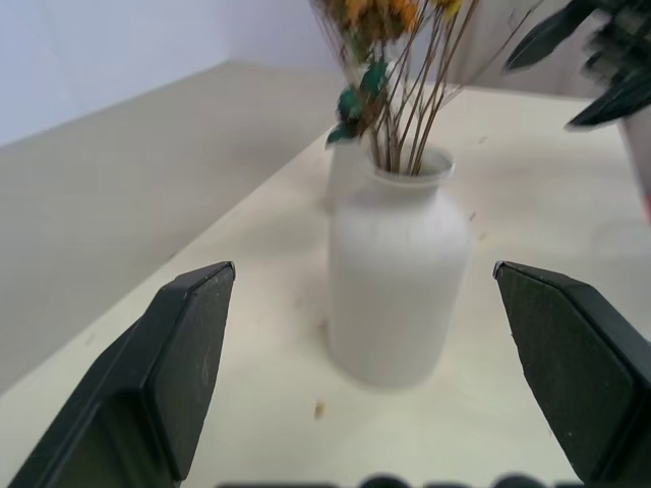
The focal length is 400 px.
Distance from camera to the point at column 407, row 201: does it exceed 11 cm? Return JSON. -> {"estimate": true}
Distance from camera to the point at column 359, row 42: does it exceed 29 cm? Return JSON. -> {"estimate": false}
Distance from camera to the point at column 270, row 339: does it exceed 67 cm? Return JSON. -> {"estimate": false}
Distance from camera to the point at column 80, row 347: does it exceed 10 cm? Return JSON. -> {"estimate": true}
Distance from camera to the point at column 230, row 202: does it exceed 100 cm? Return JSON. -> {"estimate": false}
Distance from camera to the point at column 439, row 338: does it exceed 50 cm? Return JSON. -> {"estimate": false}
